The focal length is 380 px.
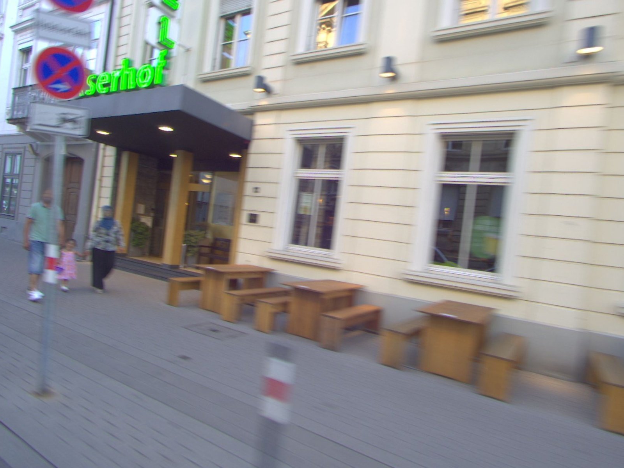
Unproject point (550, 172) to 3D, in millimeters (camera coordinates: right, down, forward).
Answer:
(3391, -835, 5416)

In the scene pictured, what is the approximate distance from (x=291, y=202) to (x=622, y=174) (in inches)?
214

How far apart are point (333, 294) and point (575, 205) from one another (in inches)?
143

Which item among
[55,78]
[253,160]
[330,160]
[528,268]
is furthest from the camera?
[253,160]

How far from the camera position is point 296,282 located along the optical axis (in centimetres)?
609

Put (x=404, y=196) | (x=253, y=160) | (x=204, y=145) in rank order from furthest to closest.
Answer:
(x=204, y=145) > (x=253, y=160) > (x=404, y=196)

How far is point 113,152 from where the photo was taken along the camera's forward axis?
37.6ft

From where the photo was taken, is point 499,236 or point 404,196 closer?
point 499,236

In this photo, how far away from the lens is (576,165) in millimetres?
5239

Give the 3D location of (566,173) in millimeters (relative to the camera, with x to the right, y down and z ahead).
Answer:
(3549, -815, 5304)

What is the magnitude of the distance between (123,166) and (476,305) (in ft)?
33.3

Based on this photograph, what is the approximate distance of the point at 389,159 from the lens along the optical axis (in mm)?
6693

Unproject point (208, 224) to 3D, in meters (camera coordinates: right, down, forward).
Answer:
(-2.89, -0.25, 10.89)

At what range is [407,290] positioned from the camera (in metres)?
6.37

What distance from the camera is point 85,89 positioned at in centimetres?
310

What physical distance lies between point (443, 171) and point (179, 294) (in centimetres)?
510

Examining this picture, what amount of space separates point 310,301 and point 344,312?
1109 mm

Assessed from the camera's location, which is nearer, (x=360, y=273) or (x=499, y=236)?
(x=499, y=236)

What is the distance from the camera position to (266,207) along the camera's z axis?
8112mm

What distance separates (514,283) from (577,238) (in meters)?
1.00

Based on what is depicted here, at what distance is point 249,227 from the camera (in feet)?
27.1

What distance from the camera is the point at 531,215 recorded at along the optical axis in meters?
5.50

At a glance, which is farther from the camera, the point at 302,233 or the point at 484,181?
the point at 302,233
